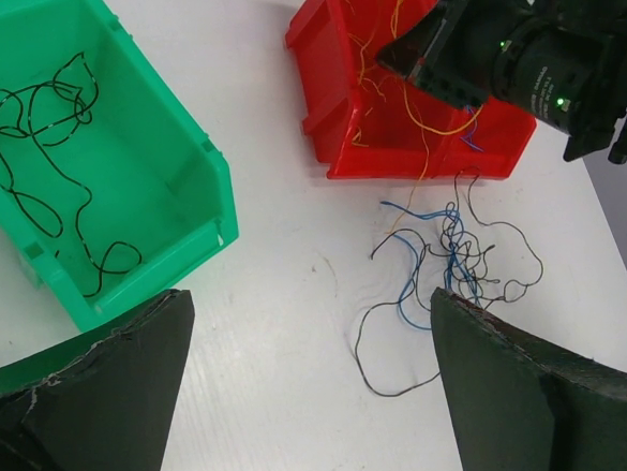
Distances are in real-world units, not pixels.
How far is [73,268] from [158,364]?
21.2 cm

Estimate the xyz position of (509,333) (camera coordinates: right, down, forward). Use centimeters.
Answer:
(4.3, 2.1, 10.2)

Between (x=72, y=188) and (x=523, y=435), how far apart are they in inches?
12.14

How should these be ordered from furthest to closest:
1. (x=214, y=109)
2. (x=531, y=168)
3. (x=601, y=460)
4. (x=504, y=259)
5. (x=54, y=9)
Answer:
(x=531, y=168) → (x=504, y=259) → (x=214, y=109) → (x=54, y=9) → (x=601, y=460)

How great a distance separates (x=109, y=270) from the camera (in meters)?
0.307

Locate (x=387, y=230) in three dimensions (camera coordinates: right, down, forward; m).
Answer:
(0.071, -0.005, 0.447)

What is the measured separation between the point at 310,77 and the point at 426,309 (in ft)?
0.789

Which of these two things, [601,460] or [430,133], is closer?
[601,460]

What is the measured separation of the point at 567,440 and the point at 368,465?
33.8cm

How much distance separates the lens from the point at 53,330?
28.5cm

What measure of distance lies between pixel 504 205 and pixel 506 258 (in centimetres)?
6.6

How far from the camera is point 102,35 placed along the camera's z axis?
28.0 cm

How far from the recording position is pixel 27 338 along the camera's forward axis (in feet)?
0.910

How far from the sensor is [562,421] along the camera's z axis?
0.069 metres

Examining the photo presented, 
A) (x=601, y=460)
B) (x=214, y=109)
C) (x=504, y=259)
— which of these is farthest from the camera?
(x=504, y=259)

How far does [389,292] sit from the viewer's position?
427mm

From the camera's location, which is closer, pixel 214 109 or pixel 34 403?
pixel 34 403

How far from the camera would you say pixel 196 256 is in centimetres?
31.0

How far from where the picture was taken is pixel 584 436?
64 millimetres

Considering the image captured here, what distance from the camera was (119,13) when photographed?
369mm

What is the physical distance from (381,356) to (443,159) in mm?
194

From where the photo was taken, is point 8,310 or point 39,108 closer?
point 8,310

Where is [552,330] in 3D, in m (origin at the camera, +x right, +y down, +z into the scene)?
(0.276, 0.110, 0.532)
